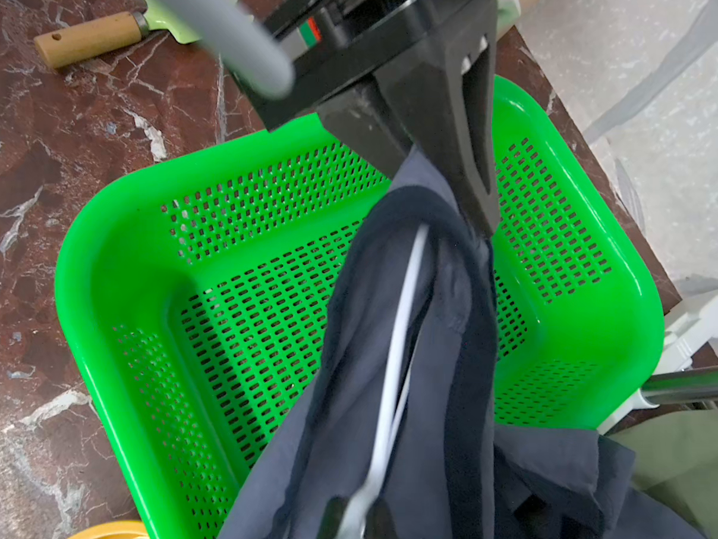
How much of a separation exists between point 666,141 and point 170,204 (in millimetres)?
512

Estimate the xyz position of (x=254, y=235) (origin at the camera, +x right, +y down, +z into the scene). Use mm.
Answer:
(-85, -25, 325)

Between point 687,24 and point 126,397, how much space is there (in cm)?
56.7

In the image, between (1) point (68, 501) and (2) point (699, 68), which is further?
(2) point (699, 68)

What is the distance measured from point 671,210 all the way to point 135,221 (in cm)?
54.8

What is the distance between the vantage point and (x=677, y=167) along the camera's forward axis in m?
0.453

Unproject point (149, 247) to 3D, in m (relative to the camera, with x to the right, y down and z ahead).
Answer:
(-0.136, -0.013, 0.258)

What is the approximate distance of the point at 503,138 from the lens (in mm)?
367

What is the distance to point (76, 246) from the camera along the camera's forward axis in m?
0.213

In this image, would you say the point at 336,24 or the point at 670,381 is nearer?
the point at 336,24

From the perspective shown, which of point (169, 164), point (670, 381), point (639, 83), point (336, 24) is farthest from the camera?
point (639, 83)

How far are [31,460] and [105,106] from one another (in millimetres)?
262

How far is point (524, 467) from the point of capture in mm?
239

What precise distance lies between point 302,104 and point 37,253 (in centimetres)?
27.4

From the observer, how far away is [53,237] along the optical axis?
299 mm

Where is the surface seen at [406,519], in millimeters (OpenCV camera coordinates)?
(22, 108, 180)

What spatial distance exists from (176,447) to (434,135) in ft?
0.677

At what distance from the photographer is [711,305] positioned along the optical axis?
0.410 metres

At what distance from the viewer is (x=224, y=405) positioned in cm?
29.5

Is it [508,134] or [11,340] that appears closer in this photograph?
[11,340]

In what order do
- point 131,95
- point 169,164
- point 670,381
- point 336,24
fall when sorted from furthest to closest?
point 131,95, point 670,381, point 169,164, point 336,24

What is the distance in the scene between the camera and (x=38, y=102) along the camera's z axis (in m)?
0.330

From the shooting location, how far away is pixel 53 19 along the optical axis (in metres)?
0.358
